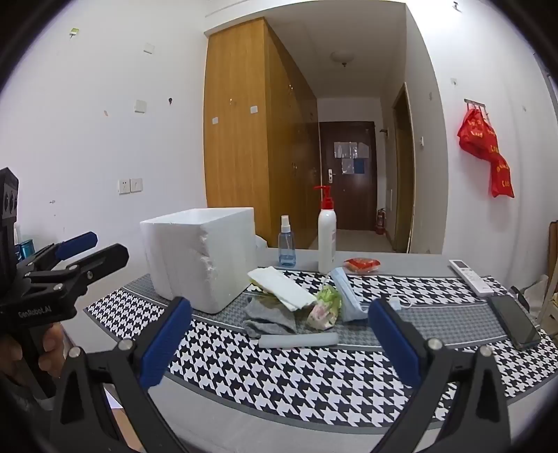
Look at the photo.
Question: Who is nearer to the camera, the white foam box at pixel (x=199, y=258) or the pale foam tube at pixel (x=298, y=340)?
A: the pale foam tube
B: the white foam box
Answer: A

Question: Need to know the nearer one: the point at (x=163, y=171) or the green floral pouch at pixel (x=324, y=307).
A: the point at (x=163, y=171)
B: the green floral pouch at pixel (x=324, y=307)
Answer: B

Question: How far from the camera would you say the white sponge sheet at pixel (x=283, y=288) is?
A: 145.2 cm
B: 70.2 cm
C: 34.0 cm
Answer: C

Question: The grey sock at pixel (x=269, y=319) or the point at (x=164, y=186), farther from camera?
A: the grey sock at pixel (x=269, y=319)
B: the point at (x=164, y=186)
Answer: B

Question: So how far away from us is the blue face mask at pixel (x=345, y=293) in this picture?
A: 61.8 cm
B: 30.0 cm
Answer: B

Question: is the point at (x=103, y=217) further away than 40 cm from cam
A: Yes
B: No
Answer: A

Question: From the camera's point of view, is the point at (x=175, y=376) or the point at (x=329, y=298) farther away?
A: the point at (x=175, y=376)
B: the point at (x=329, y=298)
Answer: B

